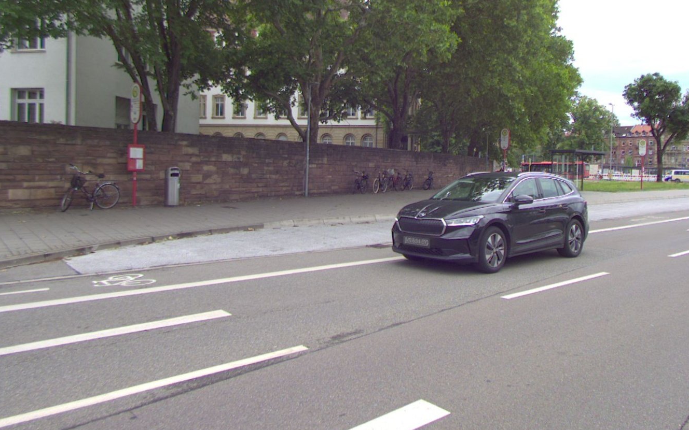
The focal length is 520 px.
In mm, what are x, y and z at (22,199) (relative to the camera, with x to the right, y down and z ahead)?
(-8283, -396, 13291)

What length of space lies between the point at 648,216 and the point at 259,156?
49.3 feet

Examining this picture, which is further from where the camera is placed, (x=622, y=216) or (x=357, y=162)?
(x=357, y=162)

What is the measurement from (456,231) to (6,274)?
6.68m

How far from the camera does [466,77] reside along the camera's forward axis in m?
24.5

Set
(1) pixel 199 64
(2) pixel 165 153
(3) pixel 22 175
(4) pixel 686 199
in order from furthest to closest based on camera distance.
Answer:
1. (4) pixel 686 199
2. (1) pixel 199 64
3. (2) pixel 165 153
4. (3) pixel 22 175

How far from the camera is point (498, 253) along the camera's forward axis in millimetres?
8338

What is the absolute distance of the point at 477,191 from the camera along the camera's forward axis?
10.5 meters

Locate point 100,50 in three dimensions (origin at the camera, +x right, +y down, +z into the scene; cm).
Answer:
(-1090, -707, 2259)

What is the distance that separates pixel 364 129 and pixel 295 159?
135ft

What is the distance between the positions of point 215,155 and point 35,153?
5.62 meters

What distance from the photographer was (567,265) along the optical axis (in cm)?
891

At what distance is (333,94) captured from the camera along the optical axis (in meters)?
25.4

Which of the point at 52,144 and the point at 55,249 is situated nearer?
the point at 55,249

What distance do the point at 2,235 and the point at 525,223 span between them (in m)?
9.69

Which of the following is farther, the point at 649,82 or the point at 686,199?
the point at 649,82

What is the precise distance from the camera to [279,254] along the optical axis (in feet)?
33.1

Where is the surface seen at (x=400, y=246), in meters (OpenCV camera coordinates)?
(0.97, 0.52, 9.00)

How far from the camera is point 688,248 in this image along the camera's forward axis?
11134 mm

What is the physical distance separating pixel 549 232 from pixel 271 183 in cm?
1249

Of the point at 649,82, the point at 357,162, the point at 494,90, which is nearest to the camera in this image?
the point at 357,162

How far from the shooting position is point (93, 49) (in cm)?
2214

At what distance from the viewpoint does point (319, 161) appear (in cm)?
2214
